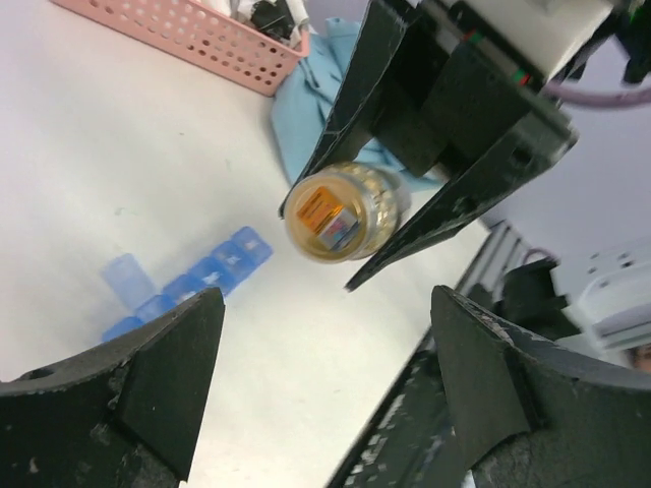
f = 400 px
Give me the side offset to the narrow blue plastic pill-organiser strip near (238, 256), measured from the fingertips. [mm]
left: 85 mm
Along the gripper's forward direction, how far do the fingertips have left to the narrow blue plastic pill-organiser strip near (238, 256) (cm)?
15.0 cm
